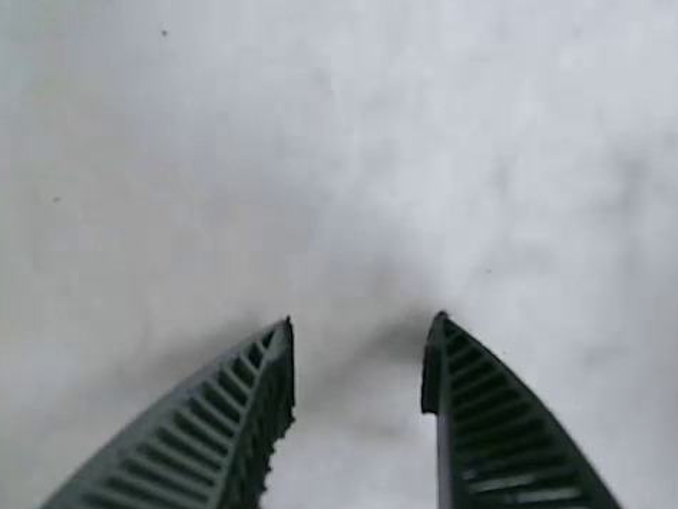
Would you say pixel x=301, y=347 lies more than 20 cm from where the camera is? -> no
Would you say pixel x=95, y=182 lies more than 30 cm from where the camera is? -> no
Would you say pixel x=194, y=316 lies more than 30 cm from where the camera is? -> no
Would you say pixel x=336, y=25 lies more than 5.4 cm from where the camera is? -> yes
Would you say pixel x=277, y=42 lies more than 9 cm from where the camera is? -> yes
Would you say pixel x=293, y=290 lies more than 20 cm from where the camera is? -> no
